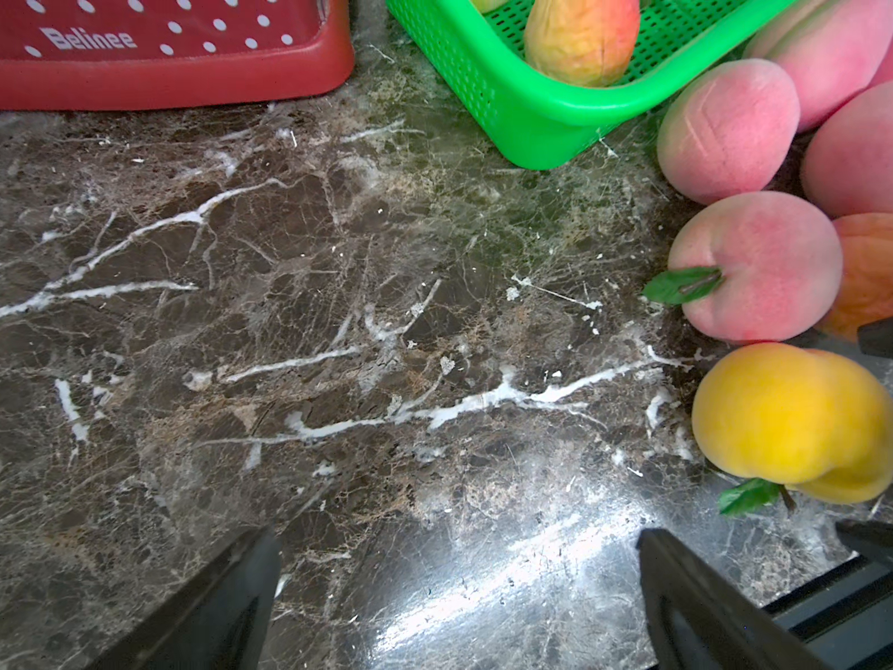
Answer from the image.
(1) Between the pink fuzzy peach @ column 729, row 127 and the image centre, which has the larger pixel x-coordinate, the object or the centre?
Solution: the object
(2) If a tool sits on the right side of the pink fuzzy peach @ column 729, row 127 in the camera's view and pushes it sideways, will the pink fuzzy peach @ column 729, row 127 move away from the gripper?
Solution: no
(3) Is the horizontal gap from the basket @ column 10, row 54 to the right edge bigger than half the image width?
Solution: yes
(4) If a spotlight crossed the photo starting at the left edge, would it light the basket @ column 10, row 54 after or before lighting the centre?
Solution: before
